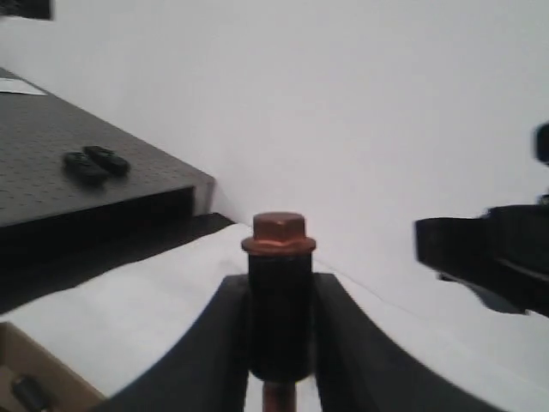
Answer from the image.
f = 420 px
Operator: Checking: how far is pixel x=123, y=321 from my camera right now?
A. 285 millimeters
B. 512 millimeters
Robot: B
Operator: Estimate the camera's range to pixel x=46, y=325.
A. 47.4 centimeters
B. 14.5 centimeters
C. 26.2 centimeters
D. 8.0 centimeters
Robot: A
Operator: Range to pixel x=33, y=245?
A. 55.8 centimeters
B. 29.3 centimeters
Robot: A
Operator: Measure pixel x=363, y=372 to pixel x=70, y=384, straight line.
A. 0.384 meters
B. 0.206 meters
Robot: A
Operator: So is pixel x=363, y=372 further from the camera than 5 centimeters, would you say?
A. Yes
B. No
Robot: A
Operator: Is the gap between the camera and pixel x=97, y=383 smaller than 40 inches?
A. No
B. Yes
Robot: B
